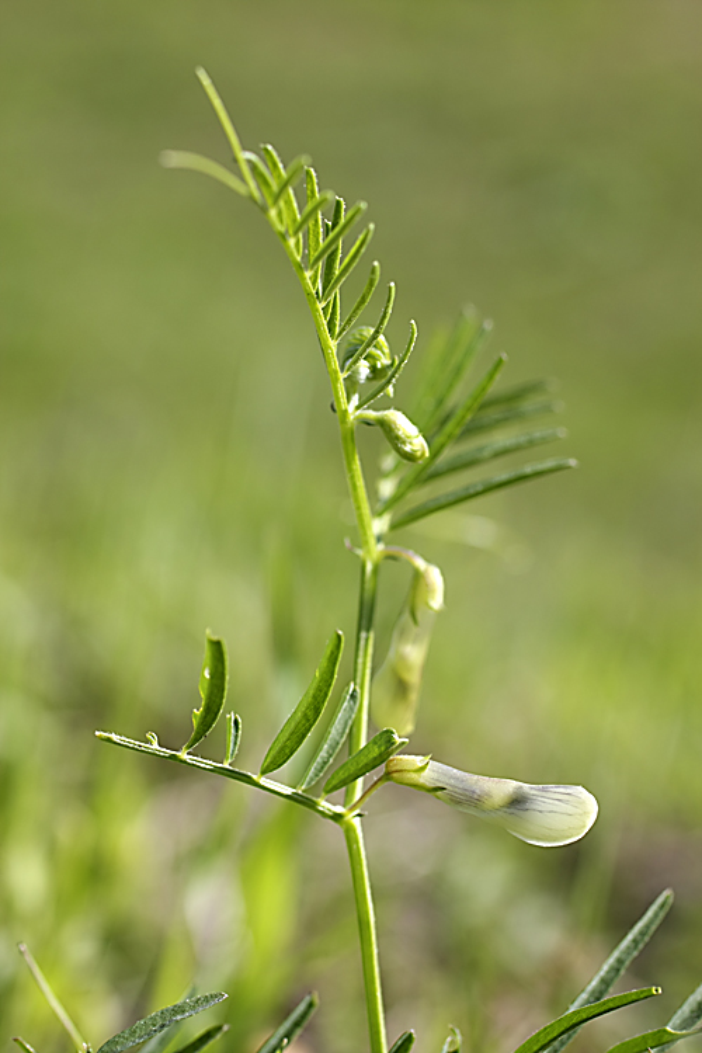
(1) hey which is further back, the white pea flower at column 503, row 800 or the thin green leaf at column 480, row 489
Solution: the thin green leaf
